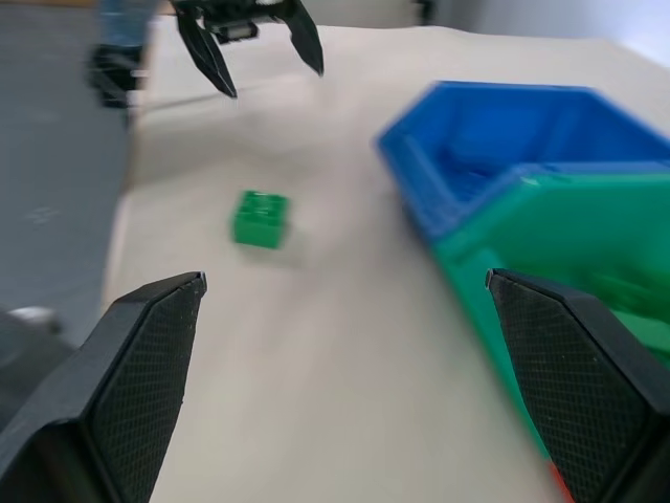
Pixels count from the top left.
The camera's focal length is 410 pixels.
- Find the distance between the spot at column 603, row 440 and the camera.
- 62 millimetres.
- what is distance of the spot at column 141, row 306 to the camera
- 72 millimetres.
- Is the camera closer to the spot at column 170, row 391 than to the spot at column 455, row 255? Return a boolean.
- True
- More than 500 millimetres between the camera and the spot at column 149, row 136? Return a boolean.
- False
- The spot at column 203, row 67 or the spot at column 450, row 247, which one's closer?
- The spot at column 450, row 247.
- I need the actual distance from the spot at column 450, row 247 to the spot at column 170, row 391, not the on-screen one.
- 179 millimetres.
